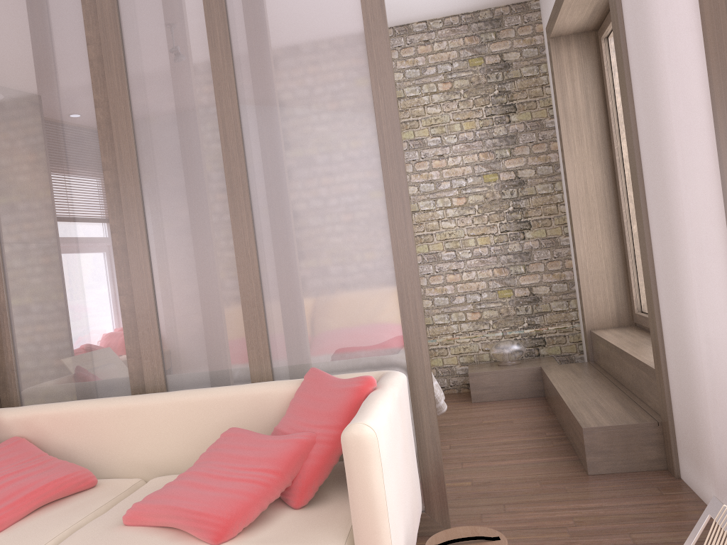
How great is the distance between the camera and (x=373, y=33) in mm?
2677

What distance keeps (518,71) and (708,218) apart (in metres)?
3.29

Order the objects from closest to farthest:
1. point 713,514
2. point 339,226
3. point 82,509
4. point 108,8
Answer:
point 713,514
point 82,509
point 339,226
point 108,8

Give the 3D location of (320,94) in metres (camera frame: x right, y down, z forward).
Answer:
(-0.19, -0.77, 2.73)

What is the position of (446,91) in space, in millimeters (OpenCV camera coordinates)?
(720, -1565, 5432)

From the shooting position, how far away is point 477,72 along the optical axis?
5.38 meters

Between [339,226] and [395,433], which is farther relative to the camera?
[339,226]

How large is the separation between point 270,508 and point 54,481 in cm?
92

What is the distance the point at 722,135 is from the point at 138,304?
2528mm

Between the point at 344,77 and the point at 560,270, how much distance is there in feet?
10.6

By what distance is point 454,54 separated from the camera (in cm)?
541

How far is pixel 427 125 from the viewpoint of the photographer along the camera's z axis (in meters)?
5.47

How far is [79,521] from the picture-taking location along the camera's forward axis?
2.17m

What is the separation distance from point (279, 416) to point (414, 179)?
133 inches

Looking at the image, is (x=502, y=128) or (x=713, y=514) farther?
(x=502, y=128)

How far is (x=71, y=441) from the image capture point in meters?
2.68

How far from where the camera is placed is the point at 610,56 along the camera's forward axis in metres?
4.55

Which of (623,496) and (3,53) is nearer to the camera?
(623,496)

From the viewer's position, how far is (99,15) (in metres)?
2.93

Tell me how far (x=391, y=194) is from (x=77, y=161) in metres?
1.55

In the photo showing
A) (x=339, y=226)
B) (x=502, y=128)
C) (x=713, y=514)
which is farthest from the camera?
(x=502, y=128)

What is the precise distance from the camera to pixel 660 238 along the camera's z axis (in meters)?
2.82

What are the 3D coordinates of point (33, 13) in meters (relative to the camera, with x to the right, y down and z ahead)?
(-1.60, -1.26, 3.05)
